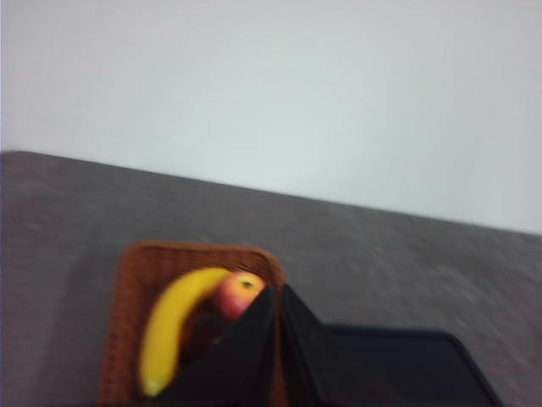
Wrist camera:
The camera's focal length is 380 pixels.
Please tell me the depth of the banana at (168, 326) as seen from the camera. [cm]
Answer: The depth is 39.2cm.
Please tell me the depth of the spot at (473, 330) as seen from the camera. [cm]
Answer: The depth is 61.1cm.
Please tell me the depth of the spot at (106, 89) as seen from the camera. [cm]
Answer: The depth is 65.9cm.
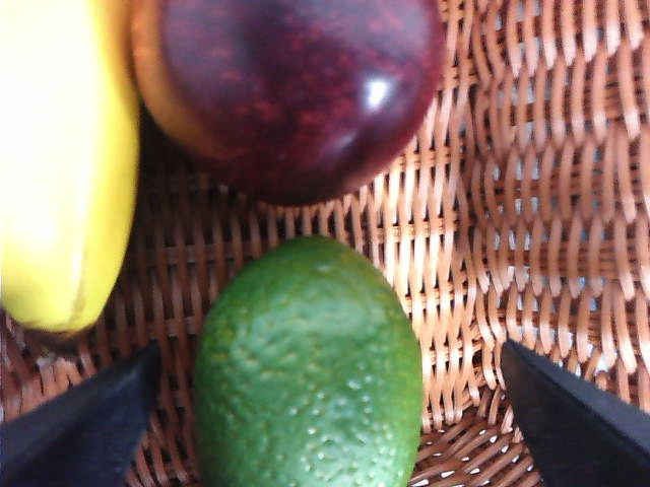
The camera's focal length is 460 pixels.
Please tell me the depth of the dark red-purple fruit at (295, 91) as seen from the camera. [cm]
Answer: The depth is 8.3cm.
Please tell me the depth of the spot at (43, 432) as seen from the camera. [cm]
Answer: The depth is 8.0cm.
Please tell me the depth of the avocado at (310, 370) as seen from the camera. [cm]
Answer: The depth is 9.8cm.
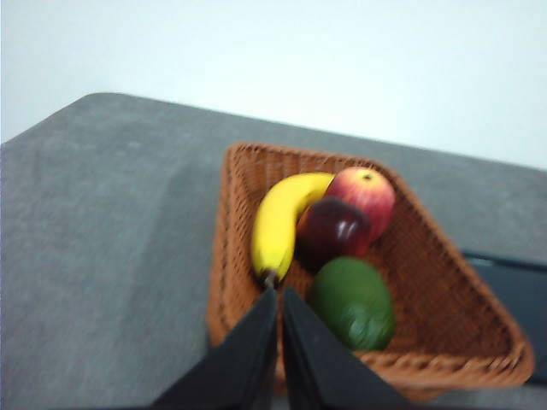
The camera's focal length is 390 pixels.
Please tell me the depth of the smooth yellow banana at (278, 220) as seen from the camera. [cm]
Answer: The depth is 32.5cm.
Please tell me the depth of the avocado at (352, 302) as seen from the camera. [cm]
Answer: The depth is 24.3cm.
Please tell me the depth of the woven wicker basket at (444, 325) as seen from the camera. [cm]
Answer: The depth is 28.2cm.
